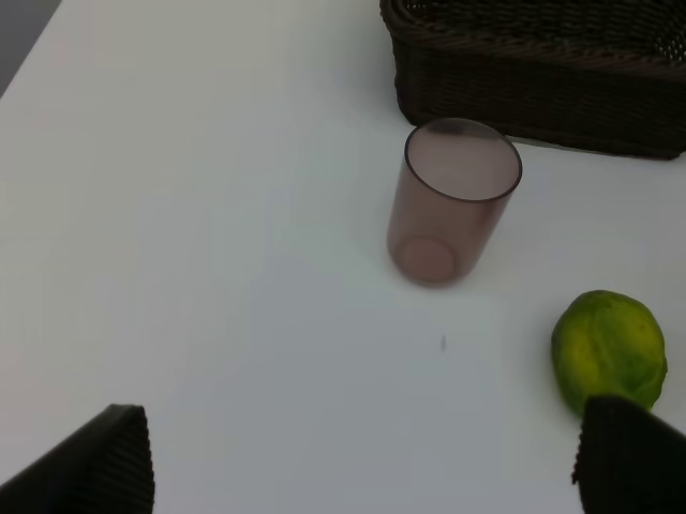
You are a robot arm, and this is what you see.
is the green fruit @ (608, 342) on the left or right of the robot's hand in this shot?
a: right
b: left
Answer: a
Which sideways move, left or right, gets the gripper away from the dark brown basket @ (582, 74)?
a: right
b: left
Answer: b
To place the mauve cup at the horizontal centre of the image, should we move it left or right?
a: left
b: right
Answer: a
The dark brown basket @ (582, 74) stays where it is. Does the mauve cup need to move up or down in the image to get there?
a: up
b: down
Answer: a
